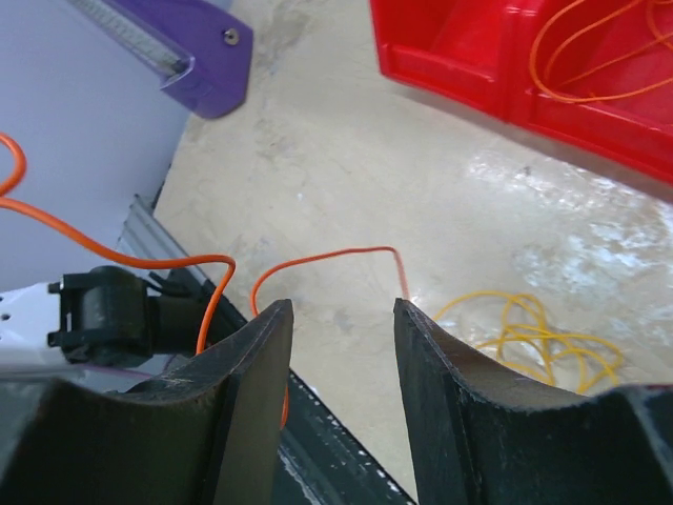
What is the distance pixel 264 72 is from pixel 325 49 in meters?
0.098

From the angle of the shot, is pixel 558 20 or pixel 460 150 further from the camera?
pixel 460 150

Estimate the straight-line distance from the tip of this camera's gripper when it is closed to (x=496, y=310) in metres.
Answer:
0.161

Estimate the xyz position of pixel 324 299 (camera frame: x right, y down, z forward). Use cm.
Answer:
(-1.8, 3.6, 37.3)

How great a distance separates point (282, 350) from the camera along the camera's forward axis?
12.7 centimetres

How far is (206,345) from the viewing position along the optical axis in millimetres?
460

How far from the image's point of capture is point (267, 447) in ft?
0.346

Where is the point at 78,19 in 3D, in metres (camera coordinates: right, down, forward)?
(-0.332, -0.298, 0.510)

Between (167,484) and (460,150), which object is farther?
(460,150)

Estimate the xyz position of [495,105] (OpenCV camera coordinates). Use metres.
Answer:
(0.093, -0.094, 0.252)

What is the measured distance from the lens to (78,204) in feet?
1.991

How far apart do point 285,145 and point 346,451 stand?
0.992 ft

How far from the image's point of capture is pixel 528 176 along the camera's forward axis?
0.272m

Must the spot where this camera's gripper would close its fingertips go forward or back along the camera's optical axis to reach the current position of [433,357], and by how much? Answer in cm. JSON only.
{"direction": "back", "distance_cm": 5.9}

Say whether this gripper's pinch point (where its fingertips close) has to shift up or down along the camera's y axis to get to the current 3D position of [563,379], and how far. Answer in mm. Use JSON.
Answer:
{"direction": "down", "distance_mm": 53}

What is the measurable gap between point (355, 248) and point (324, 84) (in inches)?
6.98

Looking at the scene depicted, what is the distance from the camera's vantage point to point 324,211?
1.274 ft

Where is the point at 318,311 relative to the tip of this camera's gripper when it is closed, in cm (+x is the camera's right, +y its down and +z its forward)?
(-2.3, 3.0, 22.7)

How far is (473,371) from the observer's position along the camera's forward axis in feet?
0.267

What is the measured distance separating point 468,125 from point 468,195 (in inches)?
2.09

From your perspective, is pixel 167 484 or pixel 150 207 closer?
pixel 167 484

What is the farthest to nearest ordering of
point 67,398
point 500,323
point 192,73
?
point 192,73, point 500,323, point 67,398

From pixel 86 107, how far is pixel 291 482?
1.776 feet

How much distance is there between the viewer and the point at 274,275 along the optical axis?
0.421 metres

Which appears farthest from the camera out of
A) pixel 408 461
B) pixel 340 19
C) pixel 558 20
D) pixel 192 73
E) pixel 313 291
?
pixel 192 73

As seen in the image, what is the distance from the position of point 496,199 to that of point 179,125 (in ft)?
1.760

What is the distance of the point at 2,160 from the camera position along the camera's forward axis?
20.80 inches
